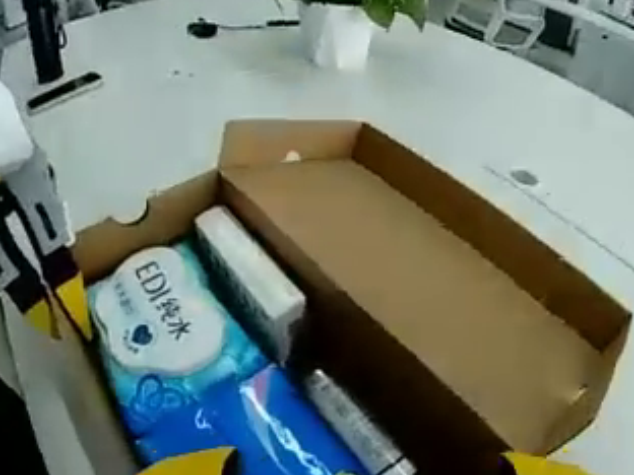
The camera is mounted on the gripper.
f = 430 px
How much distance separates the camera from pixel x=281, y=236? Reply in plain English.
The camera is 27.9 cm from pixel x=281, y=236.
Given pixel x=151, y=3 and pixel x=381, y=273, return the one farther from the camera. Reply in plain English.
It would be pixel x=151, y=3.
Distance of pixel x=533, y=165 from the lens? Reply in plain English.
It's 54.8 cm away.
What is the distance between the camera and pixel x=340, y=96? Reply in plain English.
Maybe 67.6 cm.
